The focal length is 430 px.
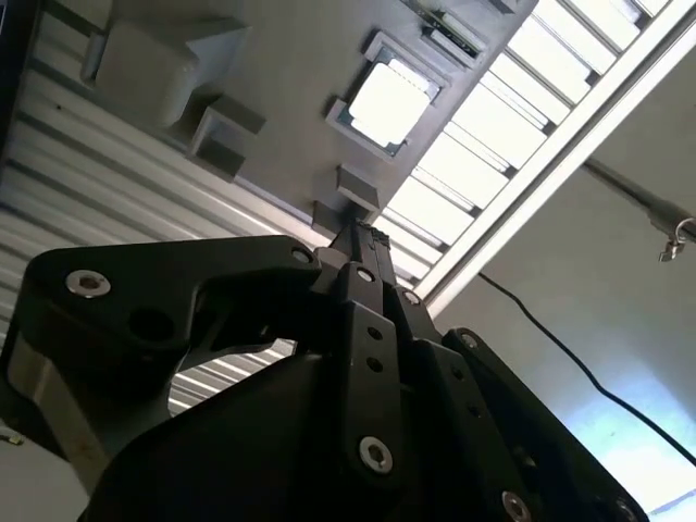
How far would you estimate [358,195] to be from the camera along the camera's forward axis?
11.37 inches

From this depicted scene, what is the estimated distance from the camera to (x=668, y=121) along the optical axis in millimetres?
1122

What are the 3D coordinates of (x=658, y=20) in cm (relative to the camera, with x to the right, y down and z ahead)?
(19.9, -15.3, 27.2)

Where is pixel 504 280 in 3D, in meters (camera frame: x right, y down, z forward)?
(0.505, 0.064, 1.382)

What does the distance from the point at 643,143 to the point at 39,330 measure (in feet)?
4.644

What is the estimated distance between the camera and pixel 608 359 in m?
1.584

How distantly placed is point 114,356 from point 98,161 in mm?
307

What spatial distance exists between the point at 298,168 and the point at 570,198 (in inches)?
45.15

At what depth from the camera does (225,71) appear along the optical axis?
273mm

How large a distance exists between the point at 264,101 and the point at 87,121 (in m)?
0.129

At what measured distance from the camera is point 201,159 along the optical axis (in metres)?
0.273

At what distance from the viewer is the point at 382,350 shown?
0.288 ft

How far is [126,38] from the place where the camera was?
14.6 cm

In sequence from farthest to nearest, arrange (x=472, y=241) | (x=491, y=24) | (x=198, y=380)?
(x=198, y=380) → (x=472, y=241) → (x=491, y=24)

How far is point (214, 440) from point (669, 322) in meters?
1.840

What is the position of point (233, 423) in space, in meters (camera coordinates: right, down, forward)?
(-0.018, 0.025, 0.066)

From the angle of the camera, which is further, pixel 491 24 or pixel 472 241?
pixel 472 241

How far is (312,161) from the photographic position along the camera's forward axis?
312mm

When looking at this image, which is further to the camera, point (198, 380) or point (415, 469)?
point (198, 380)

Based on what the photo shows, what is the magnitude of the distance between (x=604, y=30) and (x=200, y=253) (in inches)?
12.16

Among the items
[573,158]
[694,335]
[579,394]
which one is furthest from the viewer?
[579,394]

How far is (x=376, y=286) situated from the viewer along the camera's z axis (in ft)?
0.390

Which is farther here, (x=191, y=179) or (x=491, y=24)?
(x=191, y=179)
